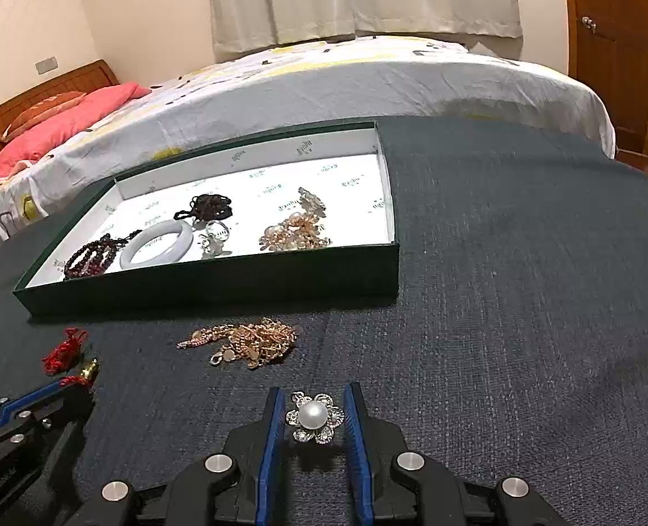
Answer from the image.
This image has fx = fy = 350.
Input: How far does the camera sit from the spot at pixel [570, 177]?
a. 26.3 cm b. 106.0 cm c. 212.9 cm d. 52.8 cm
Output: a.
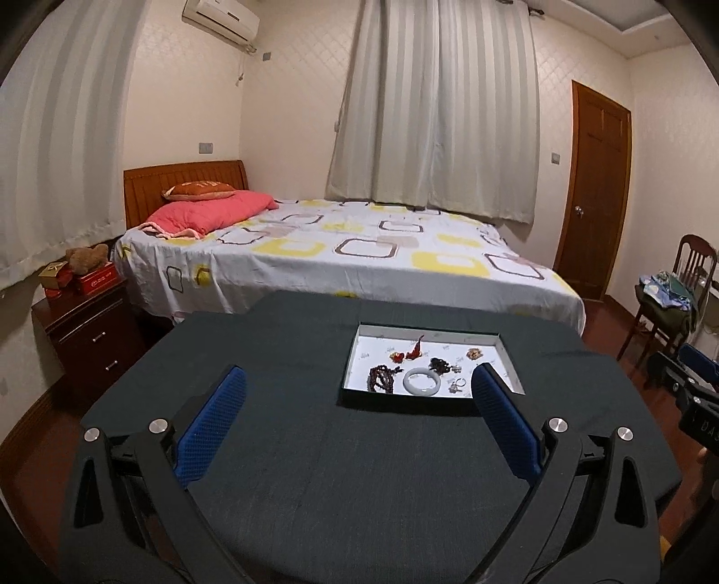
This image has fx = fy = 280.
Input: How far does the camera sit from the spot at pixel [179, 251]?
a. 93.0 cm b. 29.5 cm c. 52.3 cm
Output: a.
